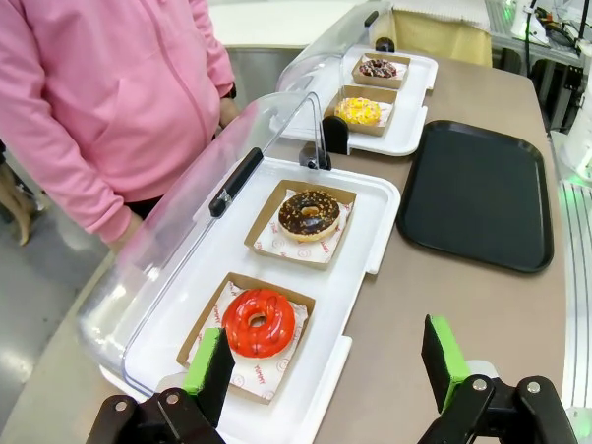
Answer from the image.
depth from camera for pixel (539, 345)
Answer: Somewhere near 0.376 m.
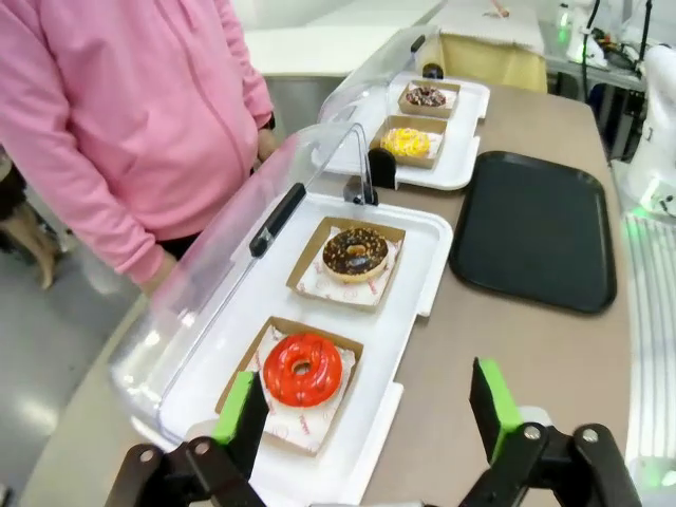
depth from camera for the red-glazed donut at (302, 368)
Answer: Somewhere near 0.437 m.
